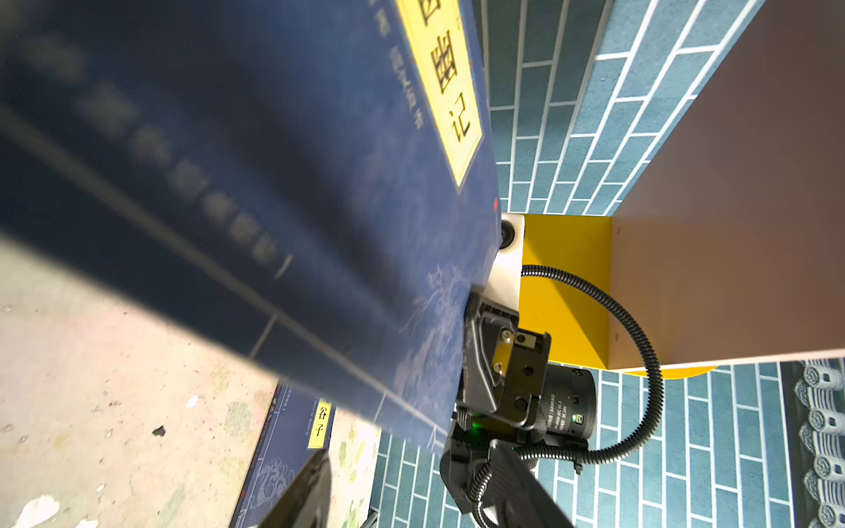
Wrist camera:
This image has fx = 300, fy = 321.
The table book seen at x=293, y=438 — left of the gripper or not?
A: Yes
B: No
A
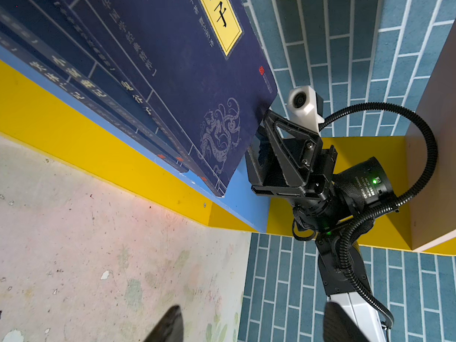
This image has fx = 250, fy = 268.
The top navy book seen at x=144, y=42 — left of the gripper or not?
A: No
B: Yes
B
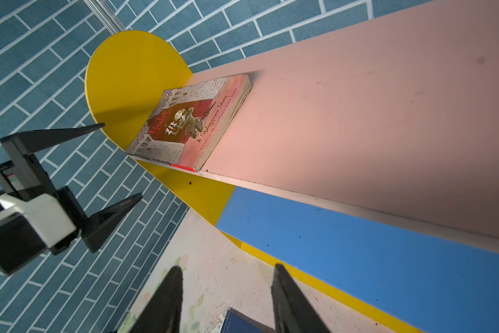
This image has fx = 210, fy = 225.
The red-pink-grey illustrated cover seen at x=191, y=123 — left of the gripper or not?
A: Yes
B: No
A
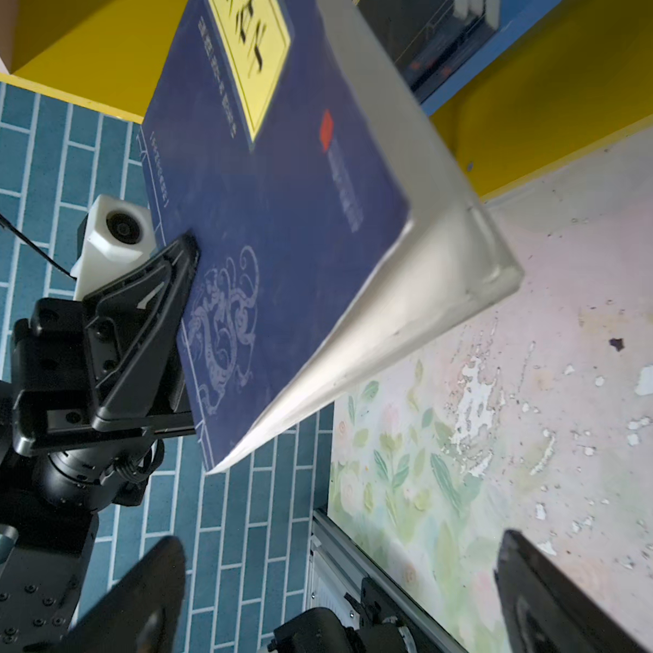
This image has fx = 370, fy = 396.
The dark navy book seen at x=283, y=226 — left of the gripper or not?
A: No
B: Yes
B
